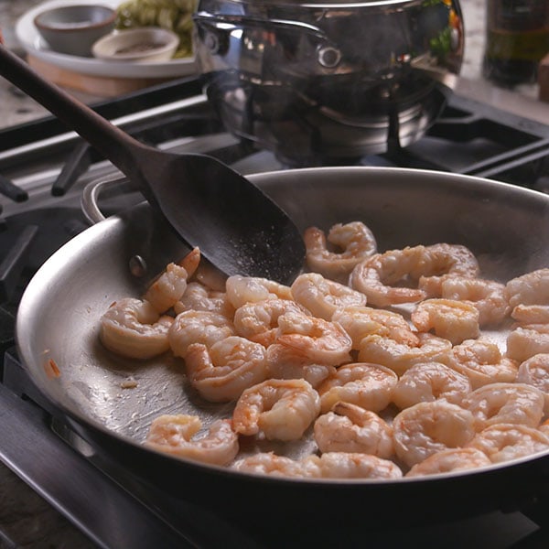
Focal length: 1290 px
### Check the length of the small ceramic bowl at pixel x=137, y=45.
about 0.090 metres

